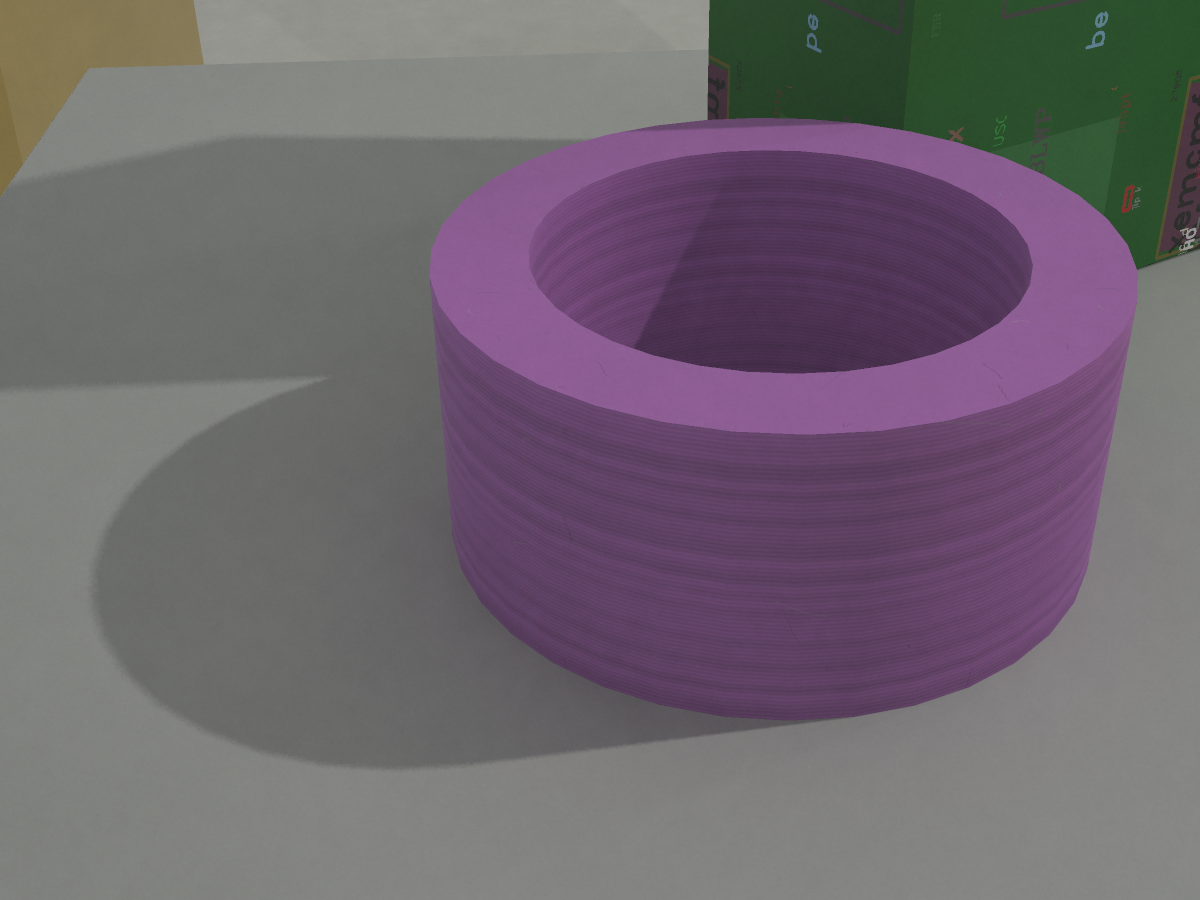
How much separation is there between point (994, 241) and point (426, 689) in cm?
11.4

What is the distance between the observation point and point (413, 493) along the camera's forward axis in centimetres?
27.3

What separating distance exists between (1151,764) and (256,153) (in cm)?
27.3

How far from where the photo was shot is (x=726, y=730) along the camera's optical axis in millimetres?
223

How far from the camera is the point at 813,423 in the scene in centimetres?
20.0

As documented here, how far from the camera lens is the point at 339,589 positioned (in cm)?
25.1

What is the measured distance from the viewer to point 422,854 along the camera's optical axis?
205mm

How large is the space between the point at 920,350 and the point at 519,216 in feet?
0.253

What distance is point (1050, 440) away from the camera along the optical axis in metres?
0.212

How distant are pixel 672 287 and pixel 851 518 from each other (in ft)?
0.297

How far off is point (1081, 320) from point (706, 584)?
64 mm

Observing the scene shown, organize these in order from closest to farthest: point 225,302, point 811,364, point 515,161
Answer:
point 811,364 → point 225,302 → point 515,161

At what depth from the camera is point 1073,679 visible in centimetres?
23.0

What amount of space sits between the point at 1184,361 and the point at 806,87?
90 millimetres

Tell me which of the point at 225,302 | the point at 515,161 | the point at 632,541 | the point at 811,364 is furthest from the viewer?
the point at 515,161

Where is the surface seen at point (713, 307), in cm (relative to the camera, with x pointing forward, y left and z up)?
(29.0, -2.1, 2.6)

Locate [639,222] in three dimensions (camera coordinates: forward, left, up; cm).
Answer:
(27.5, -0.7, 3.9)

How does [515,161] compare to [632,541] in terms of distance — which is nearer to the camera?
[632,541]

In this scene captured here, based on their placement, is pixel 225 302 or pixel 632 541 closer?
pixel 632 541

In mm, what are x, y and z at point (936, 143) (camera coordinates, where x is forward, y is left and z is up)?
(275, -58, 53)

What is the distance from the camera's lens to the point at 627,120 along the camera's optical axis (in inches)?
16.34

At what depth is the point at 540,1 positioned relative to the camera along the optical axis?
2.996 m

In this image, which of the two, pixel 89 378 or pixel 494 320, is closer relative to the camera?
pixel 494 320
